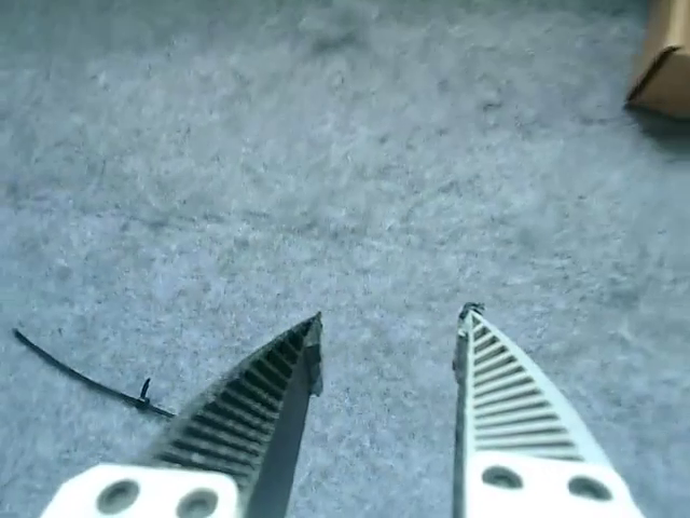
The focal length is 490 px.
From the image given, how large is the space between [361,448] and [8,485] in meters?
0.16

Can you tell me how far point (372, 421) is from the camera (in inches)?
8.29

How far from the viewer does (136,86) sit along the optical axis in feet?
0.90

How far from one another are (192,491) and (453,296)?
16.8 cm

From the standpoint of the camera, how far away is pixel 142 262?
0.24 meters

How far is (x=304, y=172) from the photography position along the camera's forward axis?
25.0 centimetres

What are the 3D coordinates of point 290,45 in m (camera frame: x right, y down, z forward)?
(-0.030, -0.121, 0.276)

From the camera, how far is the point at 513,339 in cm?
21.7

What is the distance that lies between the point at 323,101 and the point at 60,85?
153mm

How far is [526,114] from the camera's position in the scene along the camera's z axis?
0.25 m

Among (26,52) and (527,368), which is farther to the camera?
(26,52)

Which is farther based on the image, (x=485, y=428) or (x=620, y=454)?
(x=620, y=454)

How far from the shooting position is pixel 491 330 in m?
0.12

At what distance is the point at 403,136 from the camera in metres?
0.25

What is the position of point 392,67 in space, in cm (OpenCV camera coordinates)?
(2.7, -10.4, 26.5)

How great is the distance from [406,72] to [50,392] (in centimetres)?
23.8

